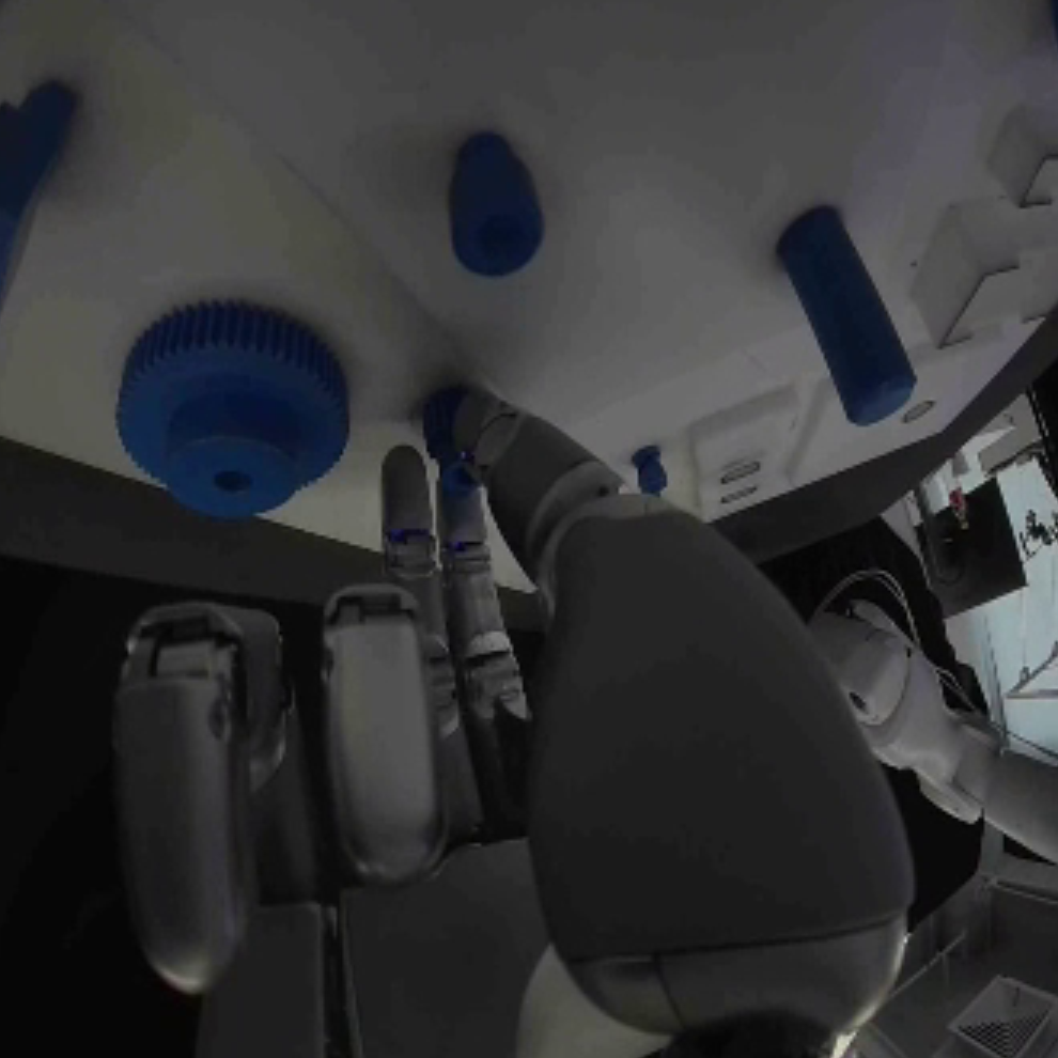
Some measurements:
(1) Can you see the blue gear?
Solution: yes
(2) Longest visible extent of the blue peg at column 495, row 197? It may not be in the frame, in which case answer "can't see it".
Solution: The estimate for the length of the blue peg at column 495, row 197 is 18 mm.
